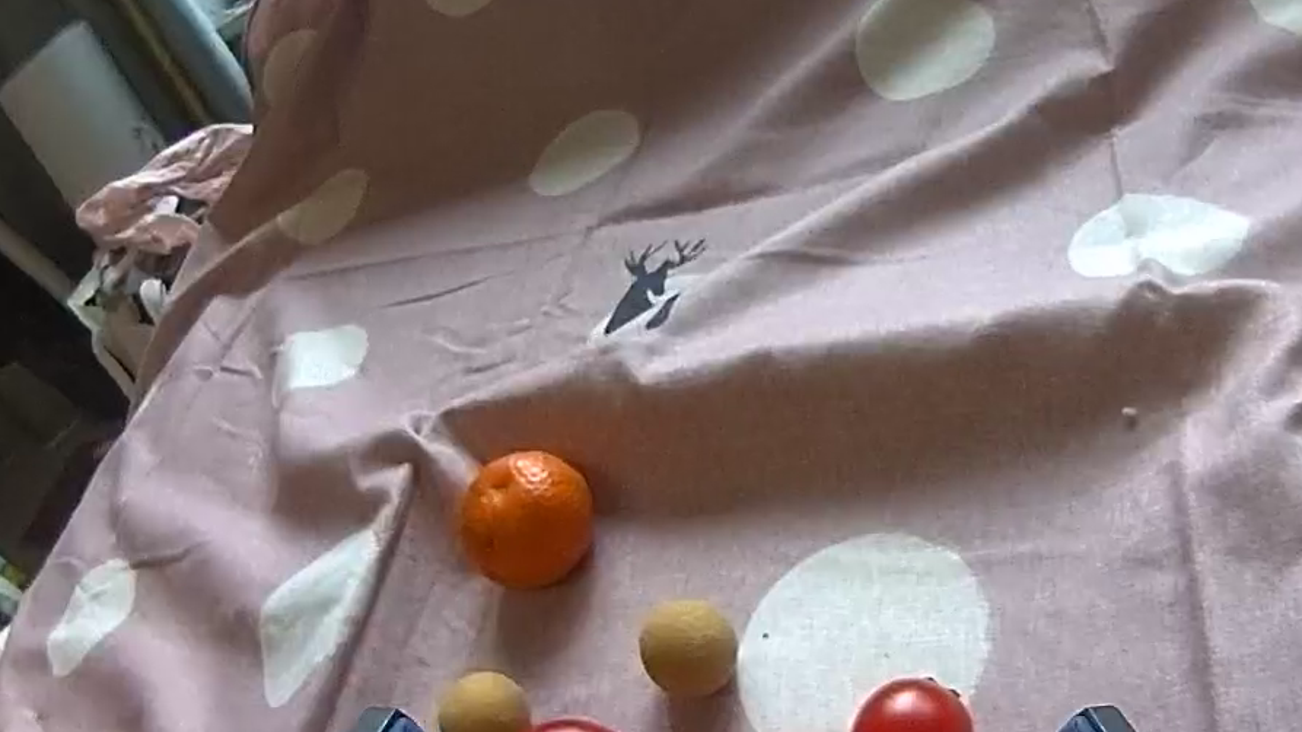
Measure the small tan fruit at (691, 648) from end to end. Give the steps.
Physical span ≈ 2.6 cm
Edge pixels: (639, 648), (737, 648)
Span in the image = 737 - 639 = 98 px
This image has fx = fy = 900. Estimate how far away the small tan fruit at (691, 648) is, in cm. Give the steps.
Distance = focal length × physical span / span in the image = 900 × 2.6 / 98 = 23.9 cm
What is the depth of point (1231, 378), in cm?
21.6
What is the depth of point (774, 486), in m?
0.275
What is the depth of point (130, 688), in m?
0.305
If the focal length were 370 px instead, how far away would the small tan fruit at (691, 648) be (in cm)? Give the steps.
Distance = focal length × physical span / span in the image = 370 × 2.6 / 98 = 9.8 cm
